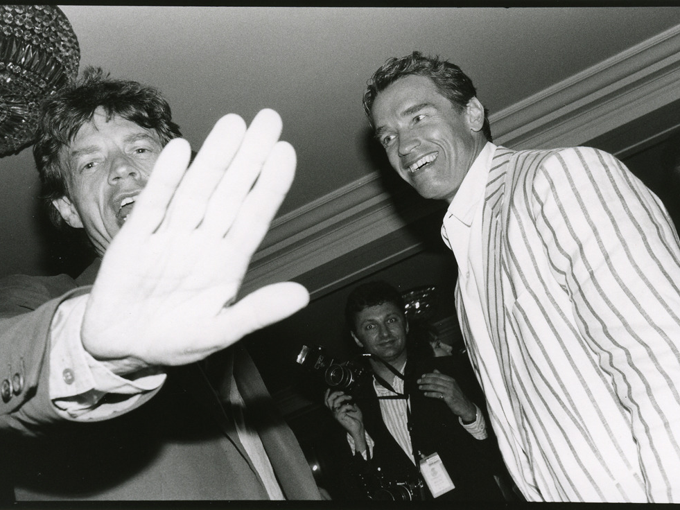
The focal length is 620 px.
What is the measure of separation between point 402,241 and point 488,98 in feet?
1.87

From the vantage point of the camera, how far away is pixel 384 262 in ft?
7.33

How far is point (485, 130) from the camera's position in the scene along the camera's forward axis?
4.54 feet

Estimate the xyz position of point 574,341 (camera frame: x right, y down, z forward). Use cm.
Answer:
(34, 12, 89)

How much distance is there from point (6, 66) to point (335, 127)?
87 centimetres

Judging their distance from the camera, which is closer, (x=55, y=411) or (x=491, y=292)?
(x=55, y=411)

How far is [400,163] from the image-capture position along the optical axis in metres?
1.31

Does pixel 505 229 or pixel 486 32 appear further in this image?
pixel 486 32

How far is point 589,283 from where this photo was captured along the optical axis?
861mm

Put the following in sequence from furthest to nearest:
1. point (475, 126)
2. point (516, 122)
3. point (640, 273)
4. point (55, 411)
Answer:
point (516, 122)
point (475, 126)
point (640, 273)
point (55, 411)

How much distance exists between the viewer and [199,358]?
676 mm

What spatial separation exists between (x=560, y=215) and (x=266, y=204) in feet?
1.52

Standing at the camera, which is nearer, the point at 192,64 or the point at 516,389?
the point at 516,389

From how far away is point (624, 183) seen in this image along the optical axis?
921 mm

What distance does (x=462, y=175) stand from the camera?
1.26 m

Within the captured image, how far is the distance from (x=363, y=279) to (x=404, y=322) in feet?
1.55

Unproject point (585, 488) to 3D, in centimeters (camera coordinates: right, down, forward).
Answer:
(35, 34, 89)

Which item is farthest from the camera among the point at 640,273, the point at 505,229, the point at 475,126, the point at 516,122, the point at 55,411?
the point at 516,122

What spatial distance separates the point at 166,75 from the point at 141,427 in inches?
33.7

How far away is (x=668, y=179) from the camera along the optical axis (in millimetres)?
1558

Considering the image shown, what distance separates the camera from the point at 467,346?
1.12m

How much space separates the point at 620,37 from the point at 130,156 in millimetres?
1259

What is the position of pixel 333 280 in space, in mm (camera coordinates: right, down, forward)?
(-22, 93, 2233)
